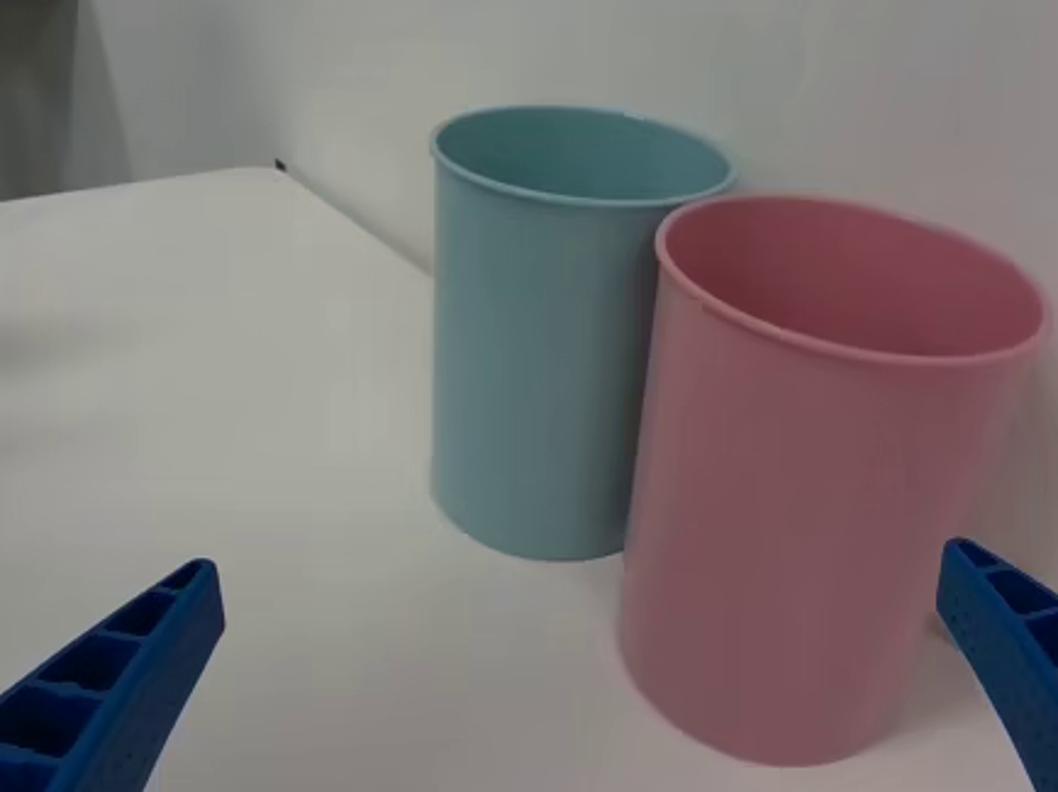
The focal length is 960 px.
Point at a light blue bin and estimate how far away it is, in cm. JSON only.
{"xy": [549, 349], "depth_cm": 48.1}
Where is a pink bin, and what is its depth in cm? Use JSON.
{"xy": [820, 495], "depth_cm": 36.8}
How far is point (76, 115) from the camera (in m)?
1.690
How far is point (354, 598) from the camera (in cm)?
50.3
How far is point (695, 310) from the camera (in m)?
0.373
